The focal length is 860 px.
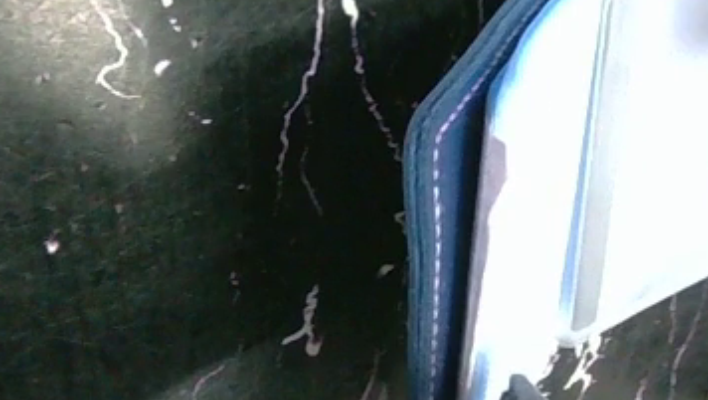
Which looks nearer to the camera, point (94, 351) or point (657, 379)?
point (94, 351)

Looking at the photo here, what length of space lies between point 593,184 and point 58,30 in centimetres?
10.9

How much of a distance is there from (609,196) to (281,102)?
80 millimetres

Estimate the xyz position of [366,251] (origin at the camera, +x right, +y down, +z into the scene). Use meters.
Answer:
(0.003, 0.010, 0.167)

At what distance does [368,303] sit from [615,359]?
0.119 metres

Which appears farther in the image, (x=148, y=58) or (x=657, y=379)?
(x=657, y=379)

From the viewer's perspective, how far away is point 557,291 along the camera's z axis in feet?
0.615

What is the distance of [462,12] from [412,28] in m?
0.012

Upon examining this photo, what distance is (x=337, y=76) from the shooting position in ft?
0.478

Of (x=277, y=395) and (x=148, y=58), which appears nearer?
(x=148, y=58)

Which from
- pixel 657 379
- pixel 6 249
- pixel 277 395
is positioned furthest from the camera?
pixel 657 379

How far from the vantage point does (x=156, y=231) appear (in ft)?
0.445

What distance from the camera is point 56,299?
13.0 cm

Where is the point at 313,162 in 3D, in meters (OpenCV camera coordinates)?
(-0.006, -0.006, 0.150)

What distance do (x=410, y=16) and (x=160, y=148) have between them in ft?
0.160

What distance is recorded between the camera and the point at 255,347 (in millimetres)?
158

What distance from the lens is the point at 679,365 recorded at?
0.295 metres

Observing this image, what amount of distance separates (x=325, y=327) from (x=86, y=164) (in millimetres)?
61

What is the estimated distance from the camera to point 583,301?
0.637 ft

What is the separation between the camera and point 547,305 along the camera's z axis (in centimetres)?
18.3

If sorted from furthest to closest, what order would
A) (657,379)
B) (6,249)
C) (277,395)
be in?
(657,379) → (277,395) → (6,249)

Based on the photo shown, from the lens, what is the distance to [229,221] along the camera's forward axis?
143 millimetres

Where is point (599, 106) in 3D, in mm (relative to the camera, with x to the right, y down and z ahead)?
(49, -18, 168)
